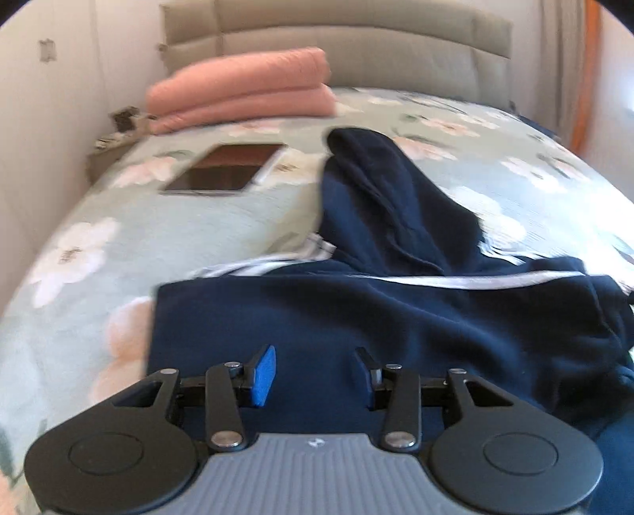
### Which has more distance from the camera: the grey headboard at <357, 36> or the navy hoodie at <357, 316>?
The grey headboard is the more distant one.

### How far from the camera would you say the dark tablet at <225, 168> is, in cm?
The camera is 50.9 cm from the dark tablet at <225, 168>.

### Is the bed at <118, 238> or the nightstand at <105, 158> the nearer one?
The bed is in front.

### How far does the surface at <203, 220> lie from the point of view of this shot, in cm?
It's roughly 38.1 cm from the lens.

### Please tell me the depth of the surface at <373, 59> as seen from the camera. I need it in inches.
The depth is 43.3 in.

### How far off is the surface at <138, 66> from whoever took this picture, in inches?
Somewhere near 44.0 in.

